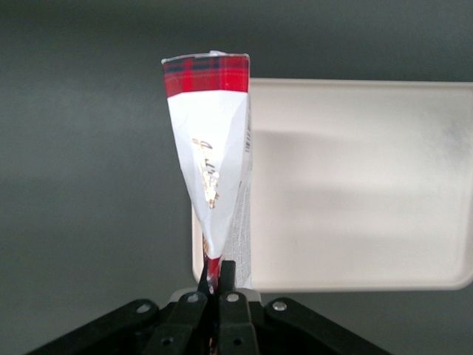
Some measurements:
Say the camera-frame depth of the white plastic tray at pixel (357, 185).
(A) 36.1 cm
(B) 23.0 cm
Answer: A
